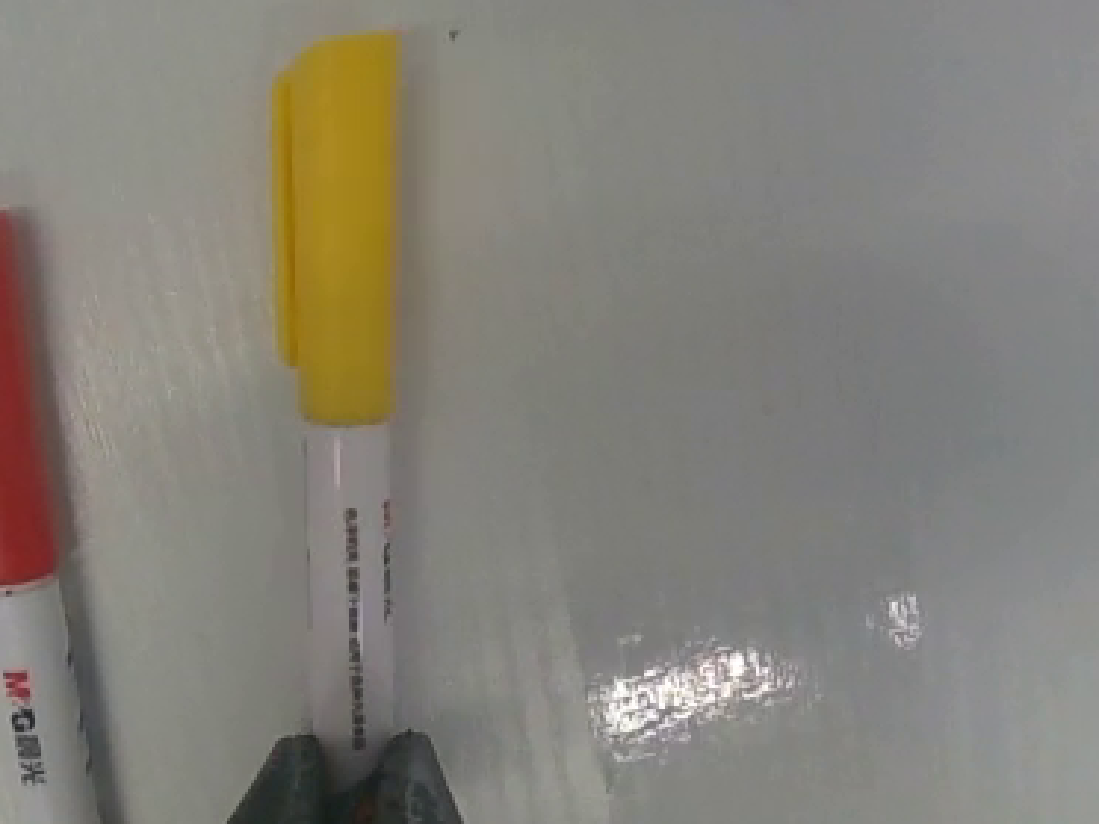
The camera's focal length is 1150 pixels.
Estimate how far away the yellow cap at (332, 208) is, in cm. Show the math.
True span ≈ 4.1 cm
Edge pixels: (330, 423), (335, 40)
Apparent span = √((335 - 330)² + (423 - 40)²) = 383 px
Depth = focal length × true span / apparent span = 1150 × 4.1 / 383 = 12.3 cm
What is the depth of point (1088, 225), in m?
0.147
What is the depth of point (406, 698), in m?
0.153
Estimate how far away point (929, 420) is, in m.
0.151
